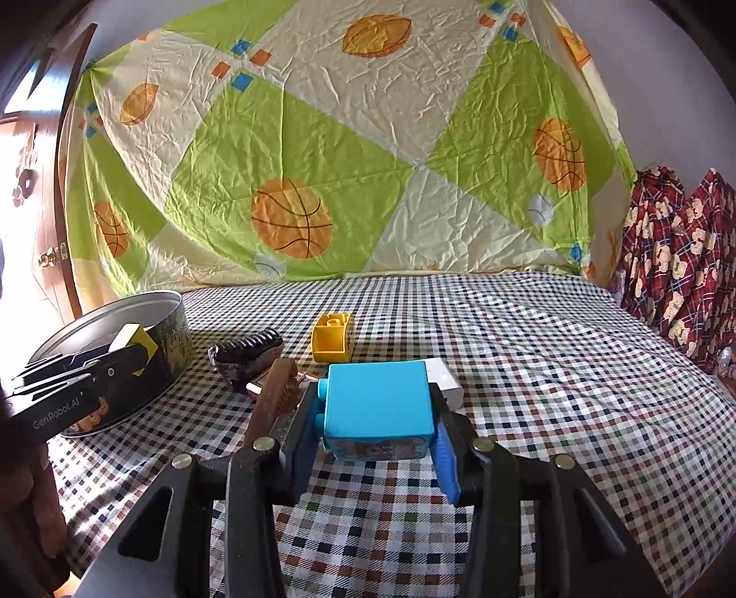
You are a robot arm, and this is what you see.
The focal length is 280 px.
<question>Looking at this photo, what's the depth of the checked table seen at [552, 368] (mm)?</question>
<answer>233</answer>
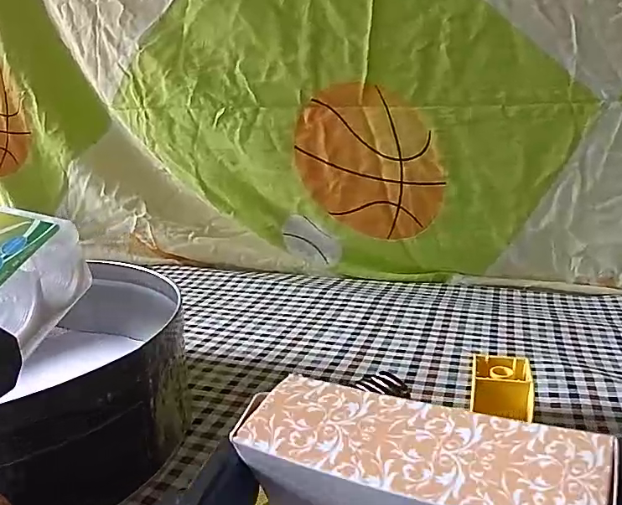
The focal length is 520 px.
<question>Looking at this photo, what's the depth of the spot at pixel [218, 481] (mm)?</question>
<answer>90</answer>
